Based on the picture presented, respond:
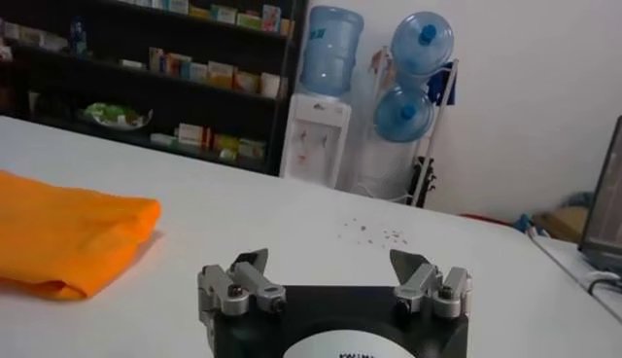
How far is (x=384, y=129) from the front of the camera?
5.123ft

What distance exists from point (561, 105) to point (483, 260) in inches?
71.45

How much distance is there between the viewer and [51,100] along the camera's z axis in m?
1.869

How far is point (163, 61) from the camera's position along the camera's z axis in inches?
72.70

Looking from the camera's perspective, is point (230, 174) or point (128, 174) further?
point (230, 174)

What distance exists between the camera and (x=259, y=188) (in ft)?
2.020

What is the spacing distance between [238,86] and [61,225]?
1.579 metres

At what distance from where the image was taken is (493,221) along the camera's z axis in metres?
2.047

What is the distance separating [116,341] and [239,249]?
0.173 meters

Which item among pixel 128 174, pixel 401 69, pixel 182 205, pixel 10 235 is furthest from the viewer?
pixel 401 69

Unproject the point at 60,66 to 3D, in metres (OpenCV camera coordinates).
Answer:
(-1.564, -0.699, 1.941)

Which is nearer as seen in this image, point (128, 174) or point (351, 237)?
point (351, 237)

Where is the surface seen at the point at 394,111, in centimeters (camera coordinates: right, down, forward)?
(37.4, -32.5, 150.0)

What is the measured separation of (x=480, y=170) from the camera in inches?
77.29

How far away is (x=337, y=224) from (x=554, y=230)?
1.839m

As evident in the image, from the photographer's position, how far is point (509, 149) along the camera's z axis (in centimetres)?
190.7

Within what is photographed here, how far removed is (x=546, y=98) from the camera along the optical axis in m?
1.799

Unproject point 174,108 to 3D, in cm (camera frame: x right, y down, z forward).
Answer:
(-86.9, -44.5, 196.3)

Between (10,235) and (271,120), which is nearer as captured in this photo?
(10,235)

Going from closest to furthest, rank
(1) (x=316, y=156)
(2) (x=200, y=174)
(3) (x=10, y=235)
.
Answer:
(3) (x=10, y=235), (2) (x=200, y=174), (1) (x=316, y=156)

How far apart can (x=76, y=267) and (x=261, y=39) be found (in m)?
1.738

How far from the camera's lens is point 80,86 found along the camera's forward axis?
197.0 centimetres

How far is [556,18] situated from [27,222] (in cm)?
225.7
